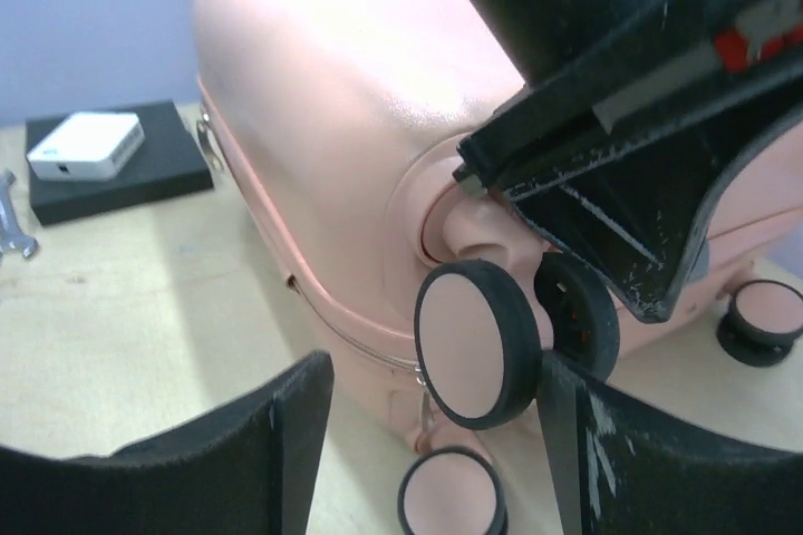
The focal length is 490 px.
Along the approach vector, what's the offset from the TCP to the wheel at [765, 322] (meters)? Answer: Around 0.137 m forward.
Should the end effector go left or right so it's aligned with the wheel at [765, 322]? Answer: Pretty sure it's right.
